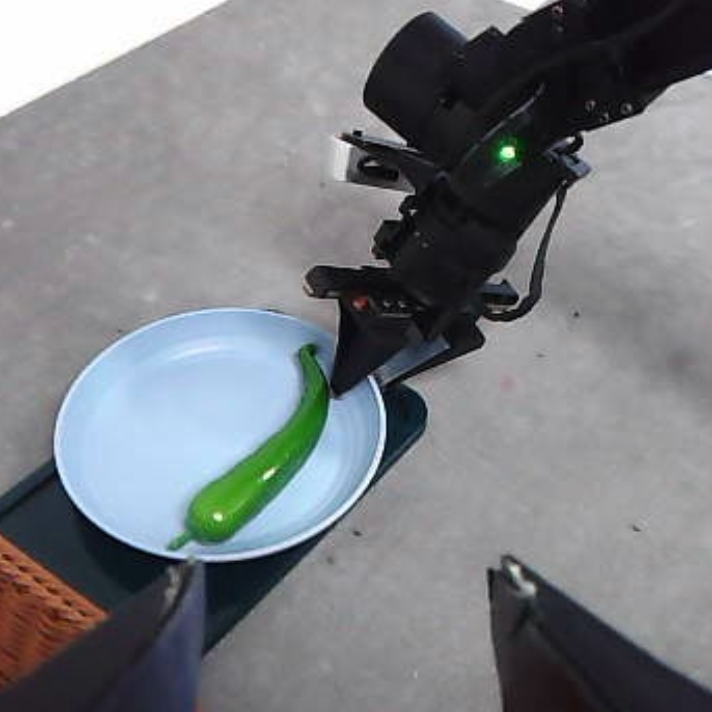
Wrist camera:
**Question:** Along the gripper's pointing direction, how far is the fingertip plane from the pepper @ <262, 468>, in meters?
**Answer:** around 0.39m

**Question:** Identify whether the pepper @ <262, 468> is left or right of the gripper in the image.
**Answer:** left

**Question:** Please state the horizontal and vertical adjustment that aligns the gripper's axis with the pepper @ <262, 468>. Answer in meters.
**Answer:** left 0.05m and down 0.16m

